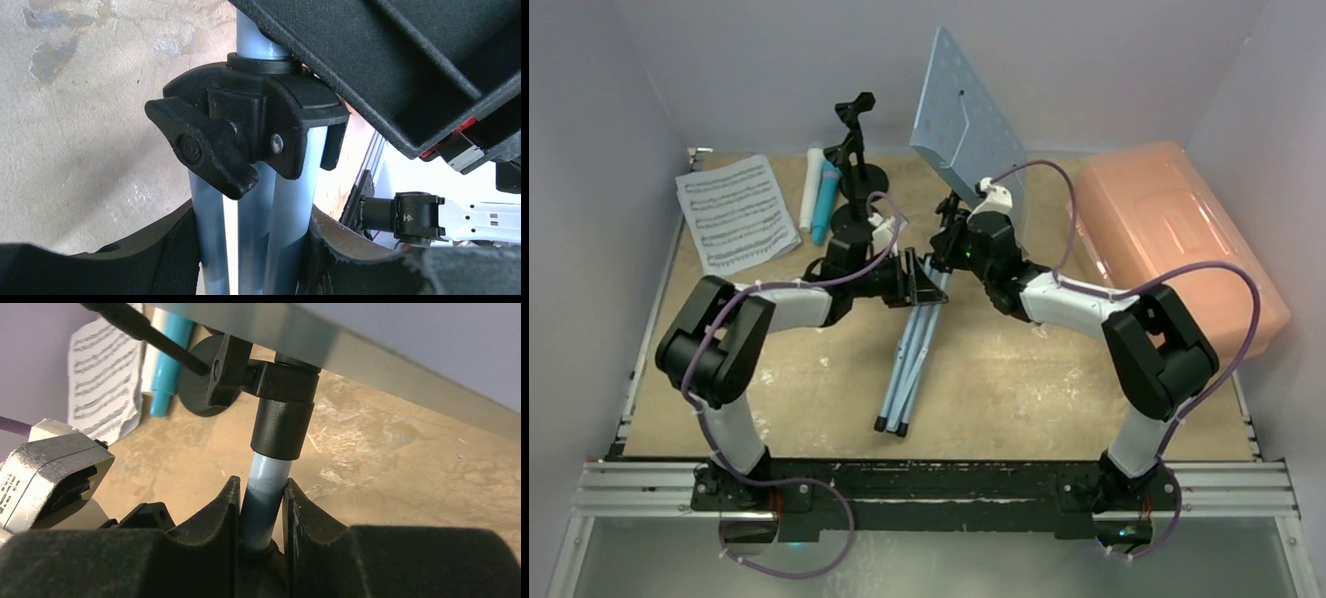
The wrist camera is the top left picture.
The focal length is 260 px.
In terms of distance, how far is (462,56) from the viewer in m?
0.074

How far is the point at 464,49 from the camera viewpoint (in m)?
0.073

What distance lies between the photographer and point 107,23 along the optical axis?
0.162 meters

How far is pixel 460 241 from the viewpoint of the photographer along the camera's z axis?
1.300ft

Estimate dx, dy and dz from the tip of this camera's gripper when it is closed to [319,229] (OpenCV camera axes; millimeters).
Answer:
(27, 2, -59)

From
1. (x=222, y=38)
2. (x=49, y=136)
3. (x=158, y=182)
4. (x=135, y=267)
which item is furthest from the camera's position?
(x=222, y=38)

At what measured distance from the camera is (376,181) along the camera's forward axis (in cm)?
65.0

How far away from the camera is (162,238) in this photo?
82mm

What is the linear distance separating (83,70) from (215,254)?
5.13 inches

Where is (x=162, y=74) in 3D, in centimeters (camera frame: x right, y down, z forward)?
(-7.5, -5.5, 19.2)

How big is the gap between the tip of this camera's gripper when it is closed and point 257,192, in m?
0.058

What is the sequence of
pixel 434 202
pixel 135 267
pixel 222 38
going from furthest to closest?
pixel 434 202, pixel 222 38, pixel 135 267

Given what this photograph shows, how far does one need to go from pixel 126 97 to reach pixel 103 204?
0.069m

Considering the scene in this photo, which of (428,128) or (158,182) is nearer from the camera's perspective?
(428,128)

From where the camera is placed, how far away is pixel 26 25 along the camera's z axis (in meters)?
0.131

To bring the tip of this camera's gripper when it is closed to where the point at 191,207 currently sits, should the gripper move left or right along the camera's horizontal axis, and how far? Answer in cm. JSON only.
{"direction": "left", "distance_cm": 2.4}

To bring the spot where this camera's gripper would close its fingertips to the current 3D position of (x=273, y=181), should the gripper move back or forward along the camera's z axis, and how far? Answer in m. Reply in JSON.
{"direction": "back", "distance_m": 0.057}

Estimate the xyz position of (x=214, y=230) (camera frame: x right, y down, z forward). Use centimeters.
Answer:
(-2.0, 3.2, 10.5)

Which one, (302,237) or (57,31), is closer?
(302,237)

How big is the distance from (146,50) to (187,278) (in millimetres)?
154

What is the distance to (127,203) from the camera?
171 millimetres

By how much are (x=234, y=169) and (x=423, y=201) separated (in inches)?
17.96

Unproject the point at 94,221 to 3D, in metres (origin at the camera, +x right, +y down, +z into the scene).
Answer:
(-0.101, 0.043, 0.154)

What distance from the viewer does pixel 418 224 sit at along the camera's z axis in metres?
0.429

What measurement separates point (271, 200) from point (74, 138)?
12.4cm

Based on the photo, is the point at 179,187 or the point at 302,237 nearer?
the point at 302,237

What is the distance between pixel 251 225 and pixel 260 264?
21 mm
